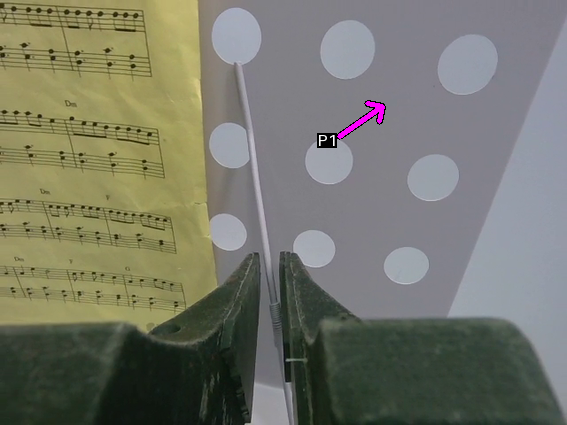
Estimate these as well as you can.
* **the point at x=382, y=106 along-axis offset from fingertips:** 37 mm
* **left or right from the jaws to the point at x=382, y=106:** right
